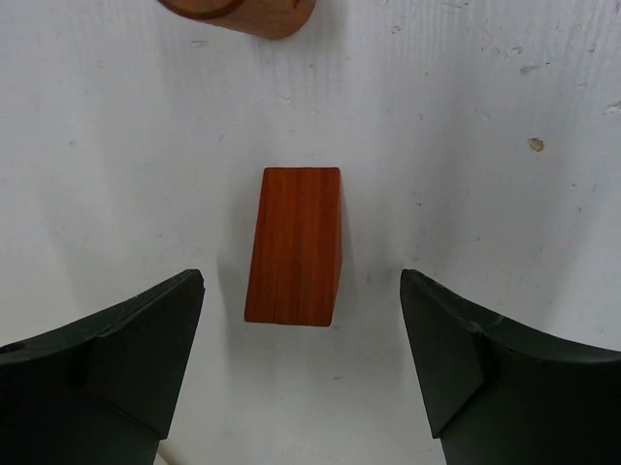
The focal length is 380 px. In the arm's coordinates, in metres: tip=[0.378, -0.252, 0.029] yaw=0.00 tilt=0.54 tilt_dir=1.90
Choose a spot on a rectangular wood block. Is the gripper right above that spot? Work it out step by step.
Rectangular wood block: pixel (294, 244)
Spot straight below the gripper: (298, 279)
Error right in the image: about 0.002 m
Error up in the image: about 0.019 m
Image right, in the arm's axes = (cos(yaw), sin(yaw)) = (cos(0.00), sin(0.00)) = (1.000, 0.000)
Image up, in the arm's axes = (-sin(yaw), cos(yaw)) = (0.000, 1.000)
Move = error right * image right + error up * image up = 0.002 * (1.000, 0.000) + 0.019 * (0.000, 1.000) = (0.002, 0.019) m
New position = tip + move = (0.378, -0.252) + (0.002, 0.019) = (0.380, -0.233) m
Length of the move = sqrt(0.002^2 + 0.019^2) = 0.019 m
Lined up (within 0.02 m)? 0.019 < 0.02, so yes
